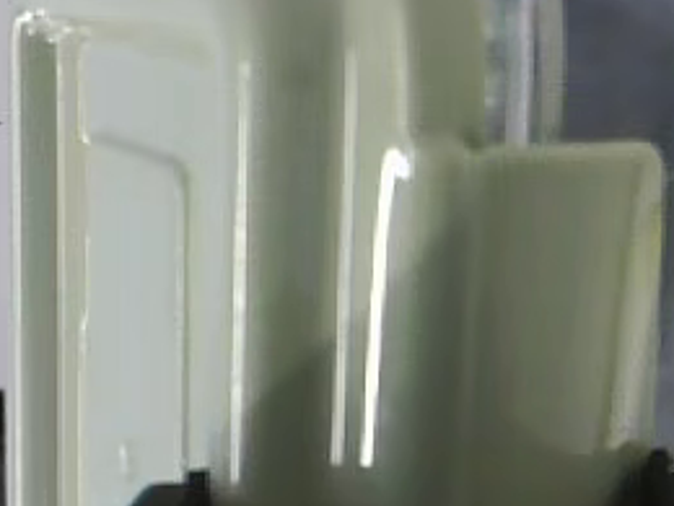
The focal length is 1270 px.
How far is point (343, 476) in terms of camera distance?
0.099 meters

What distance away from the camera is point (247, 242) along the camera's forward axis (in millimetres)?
100

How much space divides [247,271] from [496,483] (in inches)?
1.01

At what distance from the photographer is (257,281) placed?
10.0 centimetres

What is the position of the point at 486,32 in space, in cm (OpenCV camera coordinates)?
(1.1, -1.7, 9.8)

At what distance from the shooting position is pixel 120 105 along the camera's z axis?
12.4 cm

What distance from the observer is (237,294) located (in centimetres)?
10.2

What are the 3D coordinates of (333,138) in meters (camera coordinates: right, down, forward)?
(0.000, -0.009, 0.098)

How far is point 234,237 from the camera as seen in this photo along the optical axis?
0.102 metres

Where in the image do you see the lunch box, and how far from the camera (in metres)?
[371, 304], 0.097 metres

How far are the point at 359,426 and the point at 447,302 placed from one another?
12 millimetres

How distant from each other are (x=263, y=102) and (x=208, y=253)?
0.015 m

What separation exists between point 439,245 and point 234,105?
0.020 m

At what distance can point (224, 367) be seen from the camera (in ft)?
0.344

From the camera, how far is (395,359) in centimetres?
9.6
